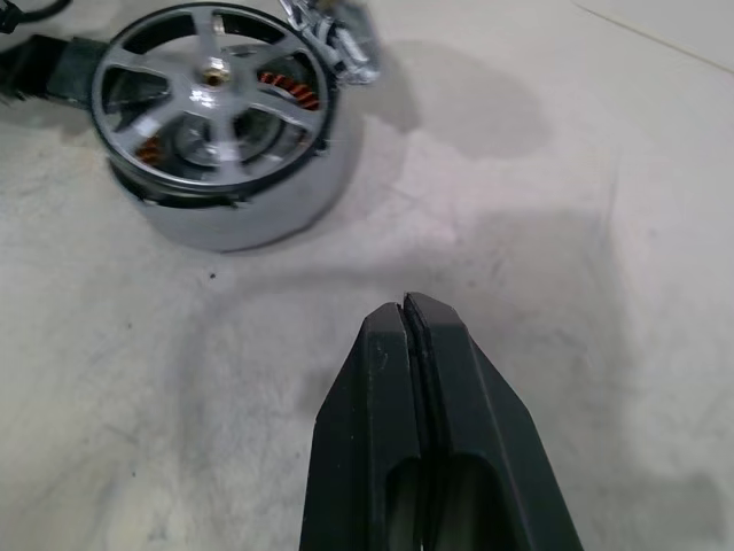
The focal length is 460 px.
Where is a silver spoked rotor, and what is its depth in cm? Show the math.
Location: (210, 94)
Edges: (92, 110), (330, 82)
Span in the image = sqrt((330 - 92)^2 + (110 - 82)^2) = 240 px
Real span: about 8.1 cm
Distance = focal length * real span / span in the image = 460 * 8.1 / 240 = 15.5 cm
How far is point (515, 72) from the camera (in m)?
0.209
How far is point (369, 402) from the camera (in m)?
0.064
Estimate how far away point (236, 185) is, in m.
0.146
